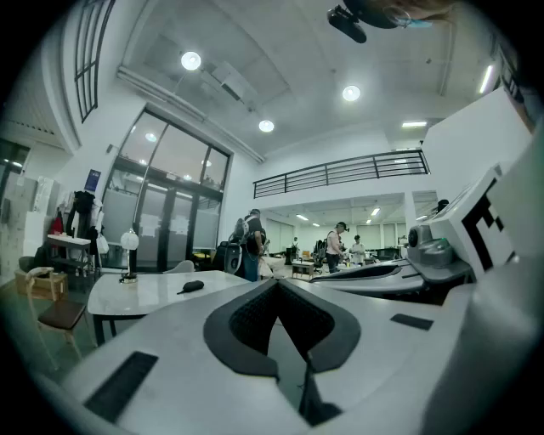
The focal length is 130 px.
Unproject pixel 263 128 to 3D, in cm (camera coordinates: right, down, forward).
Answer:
(-41.0, -307.2, 396.1)

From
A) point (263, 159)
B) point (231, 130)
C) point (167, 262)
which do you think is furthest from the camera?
point (263, 159)

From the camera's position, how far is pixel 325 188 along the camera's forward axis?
3.657 m

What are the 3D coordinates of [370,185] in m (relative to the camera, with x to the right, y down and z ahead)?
(2.573, -0.844, 2.968)

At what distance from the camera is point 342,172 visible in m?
3.558

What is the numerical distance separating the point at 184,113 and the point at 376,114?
6063 millimetres

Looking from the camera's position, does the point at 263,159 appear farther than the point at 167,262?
Yes

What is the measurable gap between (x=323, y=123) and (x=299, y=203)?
114.84 inches

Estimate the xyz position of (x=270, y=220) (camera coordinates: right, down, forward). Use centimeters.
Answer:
(-21.1, 19.0, 657.8)

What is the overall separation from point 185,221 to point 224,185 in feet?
6.454

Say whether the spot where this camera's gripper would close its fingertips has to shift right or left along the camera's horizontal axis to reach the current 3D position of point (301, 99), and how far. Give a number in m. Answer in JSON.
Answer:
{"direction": "right", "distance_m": 0.779}

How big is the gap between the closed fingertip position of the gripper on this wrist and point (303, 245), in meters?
7.072

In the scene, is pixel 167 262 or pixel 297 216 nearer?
pixel 167 262

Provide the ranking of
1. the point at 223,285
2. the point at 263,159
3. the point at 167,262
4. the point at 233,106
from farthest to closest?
the point at 263,159 → the point at 233,106 → the point at 167,262 → the point at 223,285

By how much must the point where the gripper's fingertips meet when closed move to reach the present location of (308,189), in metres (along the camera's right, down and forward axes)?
(1.050, -0.912, 3.869)

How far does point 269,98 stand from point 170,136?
10.613 ft

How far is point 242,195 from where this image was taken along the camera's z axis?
4.974 meters

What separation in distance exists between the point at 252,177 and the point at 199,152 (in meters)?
2.423

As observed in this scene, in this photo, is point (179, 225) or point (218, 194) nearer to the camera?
point (179, 225)

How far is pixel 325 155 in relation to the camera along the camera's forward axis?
13.066 ft

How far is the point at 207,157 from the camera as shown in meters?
4.097

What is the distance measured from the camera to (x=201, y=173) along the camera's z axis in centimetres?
388.4

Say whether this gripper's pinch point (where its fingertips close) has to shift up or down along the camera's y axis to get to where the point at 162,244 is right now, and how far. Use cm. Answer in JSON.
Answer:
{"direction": "down", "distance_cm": 68.5}

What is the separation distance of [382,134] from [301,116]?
8.868 ft

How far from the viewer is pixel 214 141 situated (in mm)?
4029

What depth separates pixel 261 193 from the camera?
521.0cm

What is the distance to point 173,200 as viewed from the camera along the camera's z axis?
10.191ft
